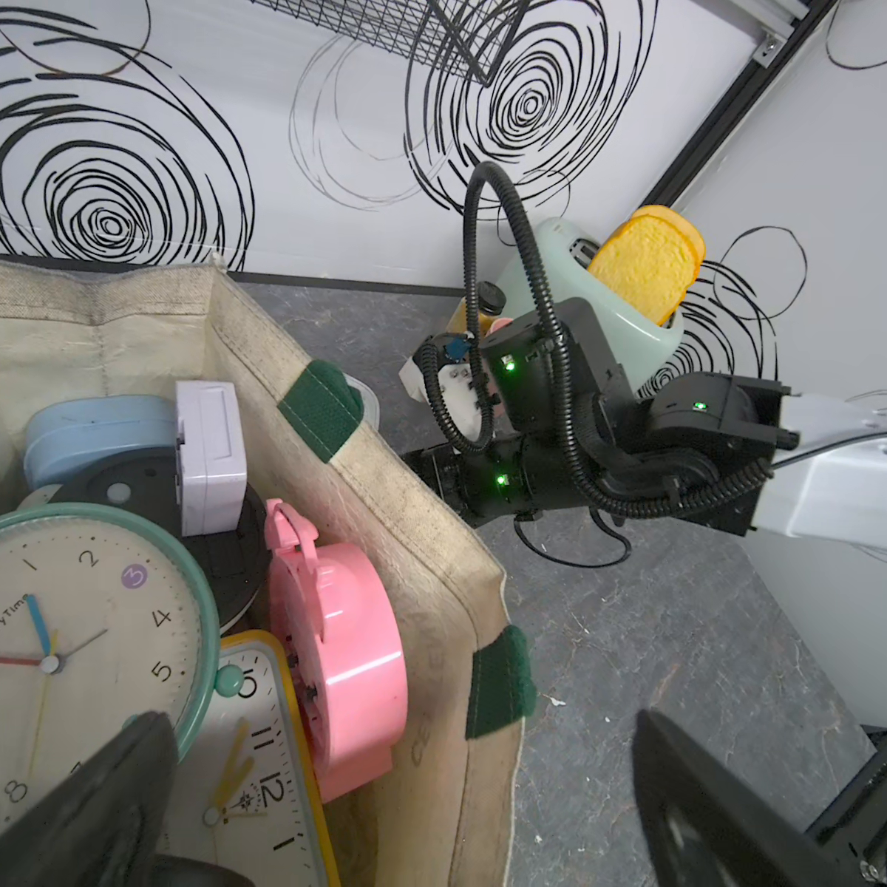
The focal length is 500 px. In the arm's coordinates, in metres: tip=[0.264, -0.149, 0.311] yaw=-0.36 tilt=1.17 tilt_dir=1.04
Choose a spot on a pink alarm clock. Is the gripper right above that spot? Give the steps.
Pink alarm clock: at (332, 614)
Going straight down, the gripper lands at: (252, 807)
Error right in the image ≈ 0.011 m
Error up in the image ≈ 0.060 m
Image right, in the arm's axes = (cos(yaw), sin(yaw)) = (cos(-0.36), sin(-0.36)) = (0.936, -0.352)
Image up, in the arm's axes = (-sin(yaw), cos(yaw)) = (0.352, 0.936)
Move = error right × image right + error up × image up = 0.011 × (0.936, -0.352) + 0.060 × (0.352, 0.936) = (0.031, 0.052) m
Target = tip + move = (0.264, -0.149) + (0.031, 0.052) = (0.295, -0.097) m
Length of the move = √(0.031² + 0.052²) = 0.061 m
Lined up (within 0.02 m)? 0.061 ≥ 0.02, so no
